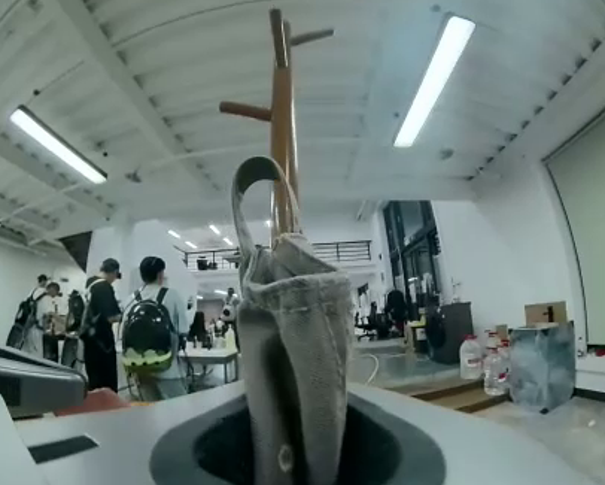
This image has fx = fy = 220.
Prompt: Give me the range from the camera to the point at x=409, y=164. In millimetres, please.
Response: Roughly 3174 mm from the viewpoint.

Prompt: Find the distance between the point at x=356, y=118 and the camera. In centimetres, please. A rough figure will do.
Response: About 237 cm.

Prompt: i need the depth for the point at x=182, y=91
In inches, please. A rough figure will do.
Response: Around 73 in.

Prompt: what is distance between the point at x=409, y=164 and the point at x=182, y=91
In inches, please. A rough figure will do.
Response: It's about 121 in.

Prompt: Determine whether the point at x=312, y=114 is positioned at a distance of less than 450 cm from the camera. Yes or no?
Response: yes

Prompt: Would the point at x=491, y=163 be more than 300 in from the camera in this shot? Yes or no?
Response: no

